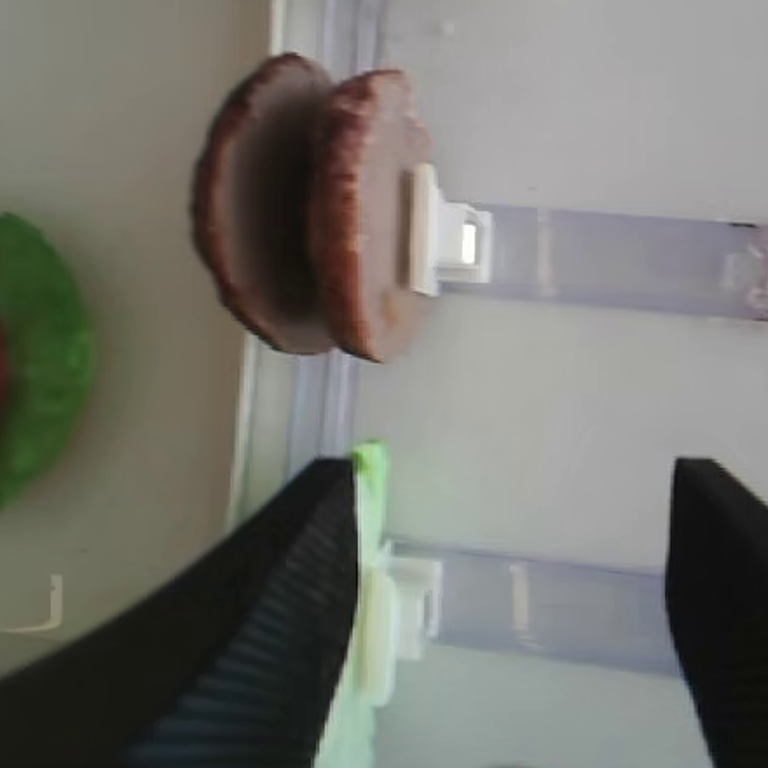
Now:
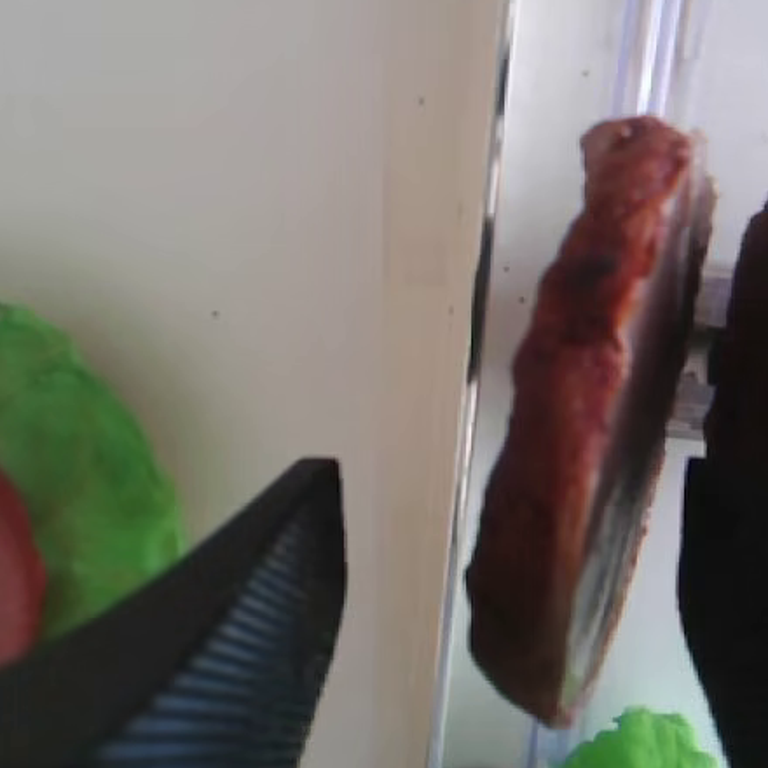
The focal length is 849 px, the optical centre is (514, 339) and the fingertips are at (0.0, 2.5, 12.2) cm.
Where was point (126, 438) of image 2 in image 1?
[65, 285]
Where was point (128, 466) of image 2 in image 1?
[64, 302]
